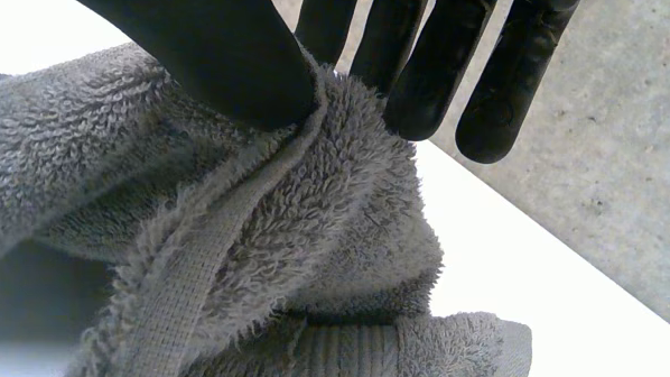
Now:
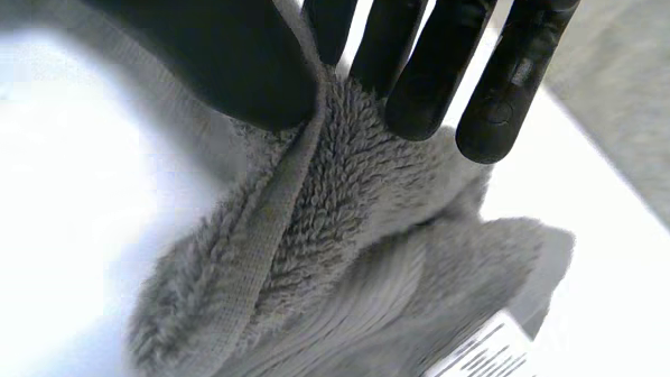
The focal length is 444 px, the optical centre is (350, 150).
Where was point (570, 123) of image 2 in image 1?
[490, 192]
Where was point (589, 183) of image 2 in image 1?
[523, 247]
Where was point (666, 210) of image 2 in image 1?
[597, 256]
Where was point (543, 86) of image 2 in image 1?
[457, 162]
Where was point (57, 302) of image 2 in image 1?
out of view
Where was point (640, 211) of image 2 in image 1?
[575, 263]
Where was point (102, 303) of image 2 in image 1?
out of view
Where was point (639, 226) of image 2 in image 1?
[579, 278]
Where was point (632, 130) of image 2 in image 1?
[545, 187]
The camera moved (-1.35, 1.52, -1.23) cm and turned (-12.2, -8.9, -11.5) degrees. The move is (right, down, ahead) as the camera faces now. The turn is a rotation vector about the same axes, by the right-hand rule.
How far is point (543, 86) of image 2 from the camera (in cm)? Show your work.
In image 1: (457, 162)
Lens distortion: small
With the camera's turn undone = (457, 162) rotated by (12.2, 8.9, 11.5) degrees = (540, 95)
Disparity in y = 95 - 86 = 9 px, too small to triangulate
Estimated depth ~ 69.2 cm
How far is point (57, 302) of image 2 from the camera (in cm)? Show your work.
In image 1: out of view, so can't triangulate
Estimated depth ~ 32.2 cm
